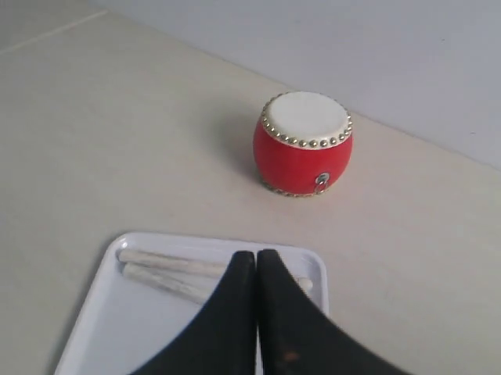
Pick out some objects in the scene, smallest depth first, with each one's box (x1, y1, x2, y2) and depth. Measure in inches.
1. white tray: [56, 233, 329, 375], 16.1 in
2. wooden drumstick: [122, 262, 211, 305], 17.7 in
3. wooden drumstick: [117, 248, 313, 294], 18.1 in
4. red drum: [254, 91, 352, 196], 18.8 in

